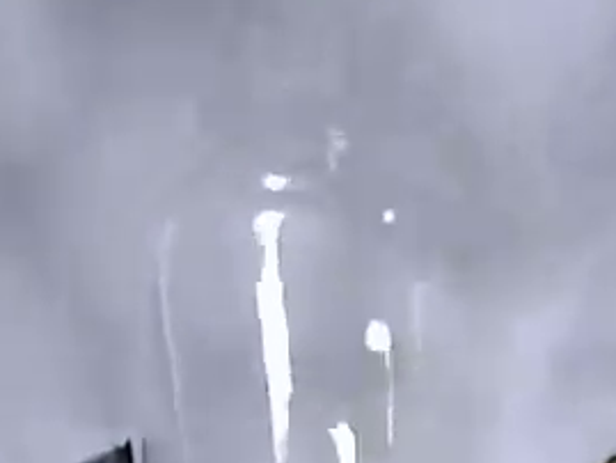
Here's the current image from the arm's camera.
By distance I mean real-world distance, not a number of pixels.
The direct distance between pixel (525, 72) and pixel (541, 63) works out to 0.2 cm.
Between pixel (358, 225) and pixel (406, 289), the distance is 1.2 cm.
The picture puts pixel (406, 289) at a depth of 14.7 cm.
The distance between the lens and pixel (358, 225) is 14.3 cm.
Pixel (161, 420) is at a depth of 15.6 cm.
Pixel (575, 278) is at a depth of 14.7 cm.
